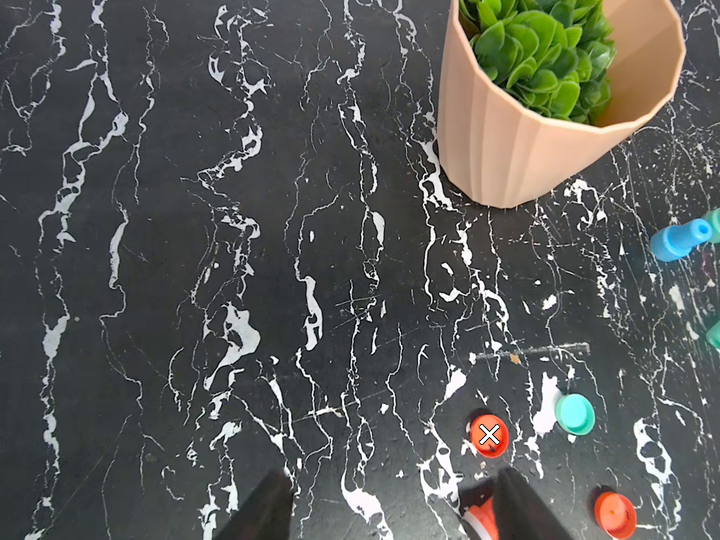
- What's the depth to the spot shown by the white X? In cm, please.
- 25.8 cm
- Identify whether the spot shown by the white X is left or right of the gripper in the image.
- right
